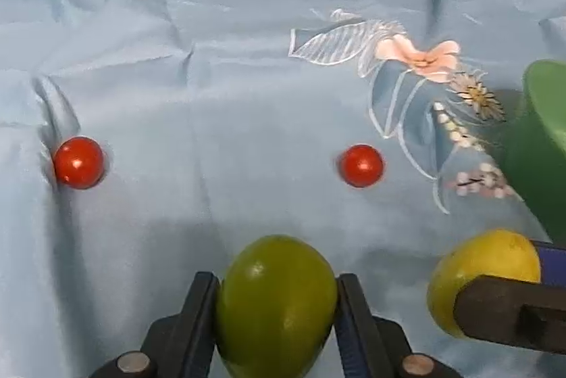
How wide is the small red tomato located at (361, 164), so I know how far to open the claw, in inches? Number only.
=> 1.1
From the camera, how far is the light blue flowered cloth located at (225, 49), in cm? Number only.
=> 30.2
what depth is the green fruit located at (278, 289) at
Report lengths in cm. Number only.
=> 9.9
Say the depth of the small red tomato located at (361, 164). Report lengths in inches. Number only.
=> 10.4
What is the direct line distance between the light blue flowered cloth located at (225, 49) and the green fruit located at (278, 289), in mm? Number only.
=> 243
